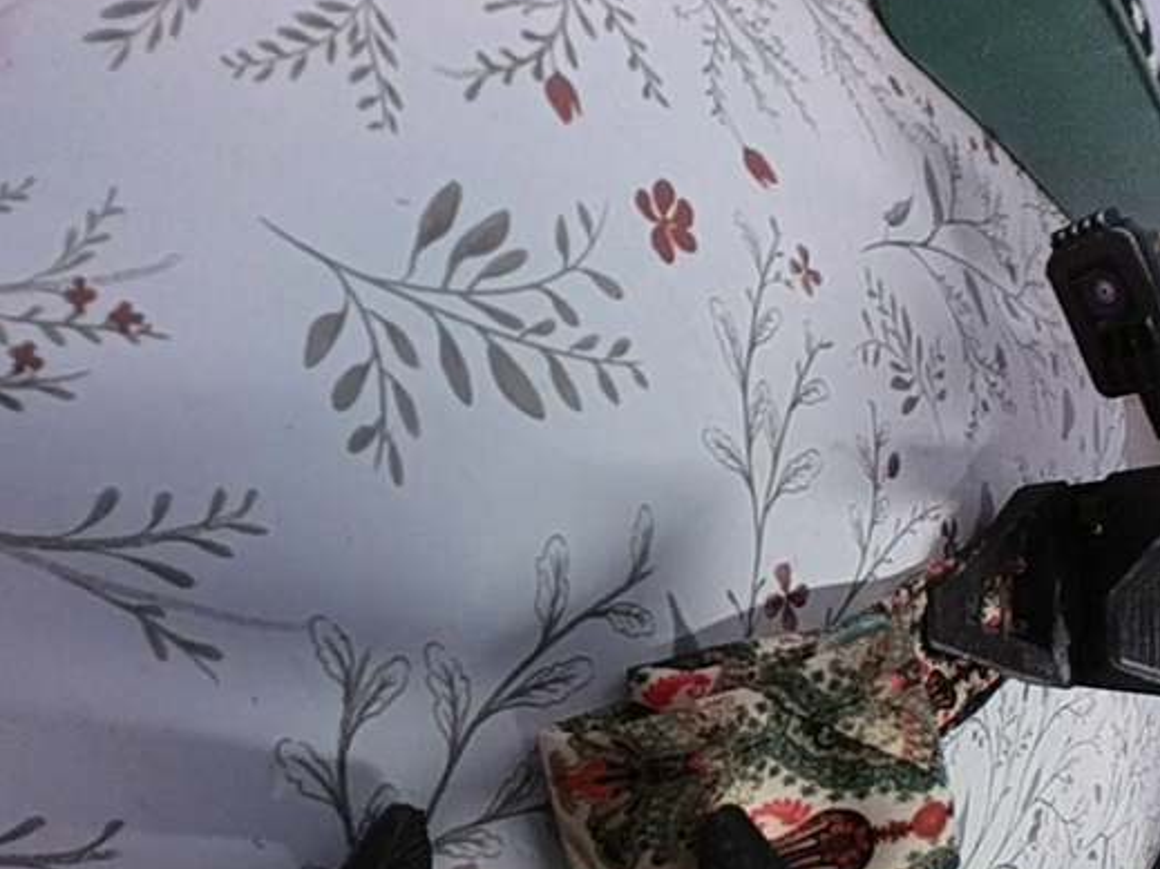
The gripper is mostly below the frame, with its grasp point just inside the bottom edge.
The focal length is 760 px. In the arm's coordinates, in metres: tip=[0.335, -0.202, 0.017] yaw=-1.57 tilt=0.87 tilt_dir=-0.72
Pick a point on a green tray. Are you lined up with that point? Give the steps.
Green tray: at (1013, 18)
Going straight down, the gripper lands at: (504, 812)
Offset right in the picture ≈ 0.163 m
Offset up in the picture ≈ 0.212 m
Picture right, in the arm's axes = (cos(yaw), sin(yaw)) = (cos(-1.57), sin(-1.57)) = (0.001, -1.000)
Picture up, in the arm's axes = (-sin(yaw), cos(yaw)) = (1.000, 0.001)
Move = offset right · picture right + offset up · picture up = 0.163 · (0.001, -1.000) + 0.212 · (1.000, 0.001) = (0.212, -0.163) m
New position = tip + move = (0.335, -0.202) + (0.212, -0.163) = (0.547, -0.365) m
Length of the move = √(0.212² + (-0.163)²) = 0.267 m
Lined up (within 0.02 m)? 0.267 ≥ 0.02, so no
